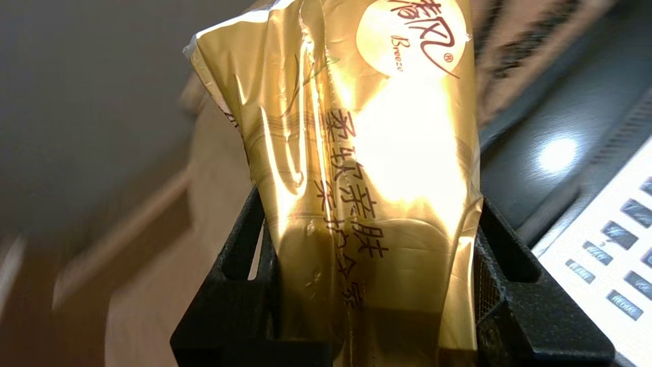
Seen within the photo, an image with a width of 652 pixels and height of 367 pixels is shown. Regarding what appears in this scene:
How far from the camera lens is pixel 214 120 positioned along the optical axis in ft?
0.96
